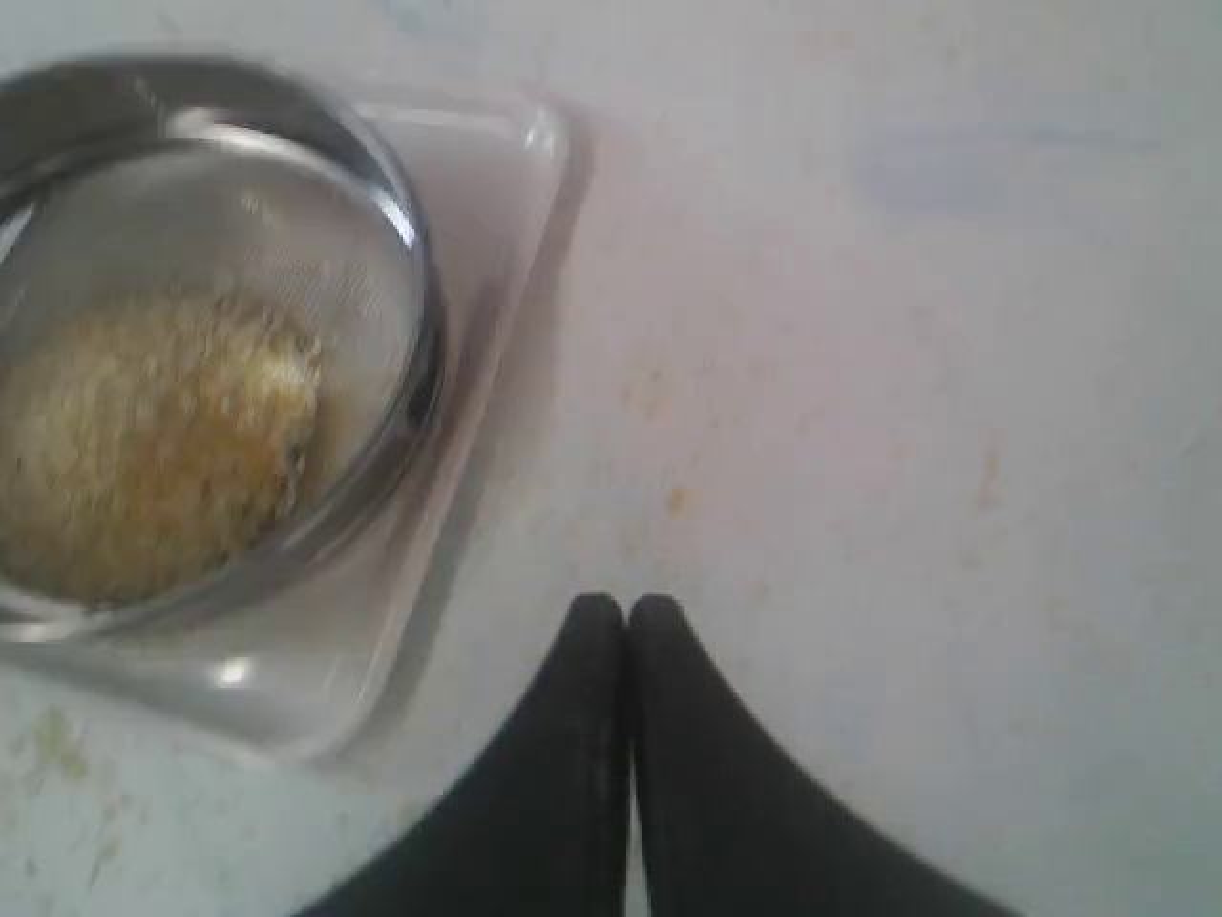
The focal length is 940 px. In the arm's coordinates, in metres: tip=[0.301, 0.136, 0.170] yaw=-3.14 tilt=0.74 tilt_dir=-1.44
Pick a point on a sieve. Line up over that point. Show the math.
Sieve: pixel (163, 176)
Going straight down, the gripper lands at: (664, 744)
Offset right in the image ~ -0.182 m
Offset up in the image ~ 0.195 m
Image right, in the arm's axes = (cos(yaw), sin(yaw)) = (cos(-3.14), sin(-3.14)) = (-1.000, -0.002)
Image up, in the arm's axes = (-sin(yaw), cos(yaw)) = (0.002, -1.000)
Move = offset right * image right + offset up * image up = -0.182 * (-1.000, -0.002) + 0.195 * (0.002, -1.000) = (0.182, -0.195) m
Goal = tip + move = (0.301, 0.136) + (0.182, -0.195) = (0.483, -0.059) m
Length of the move = sqrt(0.182**2 + (-0.195)**2) = 0.267 m
Lined up to begin with (within 0.02 m)? 0.267 >= 0.02, so no
